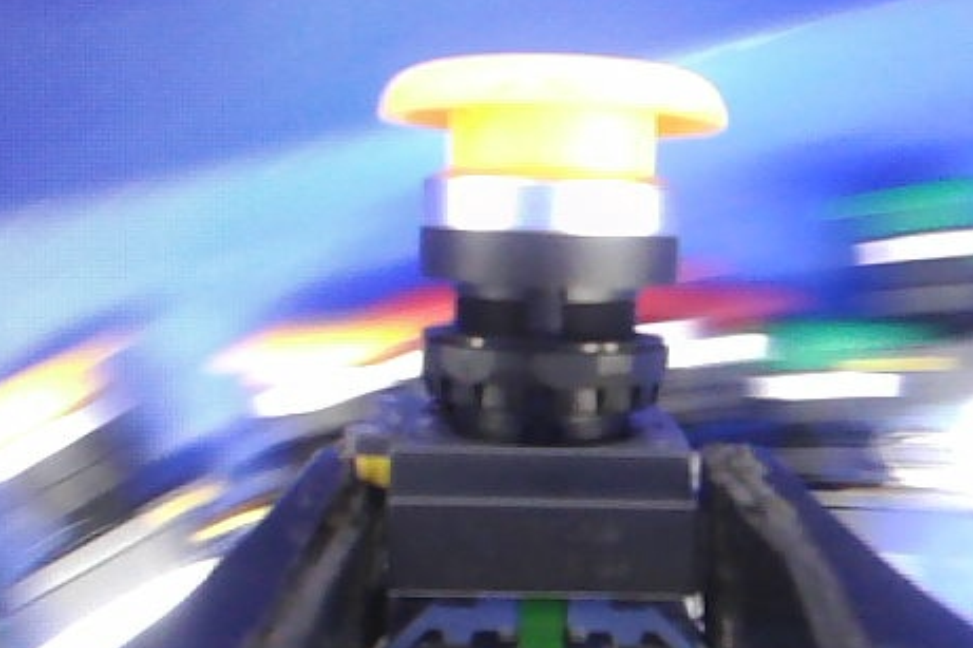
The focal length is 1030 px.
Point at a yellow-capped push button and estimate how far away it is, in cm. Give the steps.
Pixel: (526, 115)
Edges: (383, 116), (725, 116)
Span in pixels = 725 - 383 = 342 px
Real span ~ 3.6 cm
Distance from the camera = focal length * real span / span in pixels = 1030 * 3.6 / 342 = 10.8 cm
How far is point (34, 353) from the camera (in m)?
0.25
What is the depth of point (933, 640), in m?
0.07
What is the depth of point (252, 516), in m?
0.23
